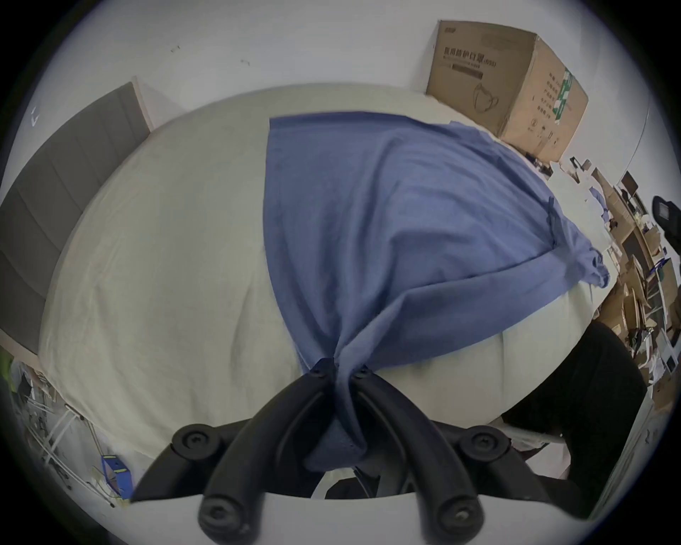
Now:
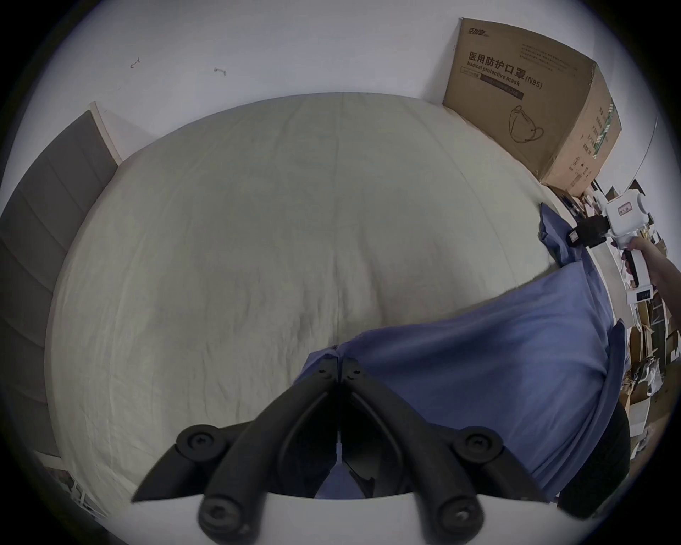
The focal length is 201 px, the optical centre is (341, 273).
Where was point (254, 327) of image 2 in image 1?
[271, 151]
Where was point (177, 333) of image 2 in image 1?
[222, 161]
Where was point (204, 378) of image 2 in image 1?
[235, 169]
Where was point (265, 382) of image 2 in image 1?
[271, 163]
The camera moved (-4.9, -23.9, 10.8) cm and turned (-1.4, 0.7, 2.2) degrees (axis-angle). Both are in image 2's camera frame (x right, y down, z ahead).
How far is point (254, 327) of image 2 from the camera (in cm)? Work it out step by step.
Same point in image 1: (271, 151)
Lens distortion: too large to triangulate
Depth ≈ 15.4 cm
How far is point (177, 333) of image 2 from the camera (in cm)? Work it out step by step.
Same point in image 1: (222, 161)
Lens distortion: too large to triangulate
Depth ≈ 14.5 cm
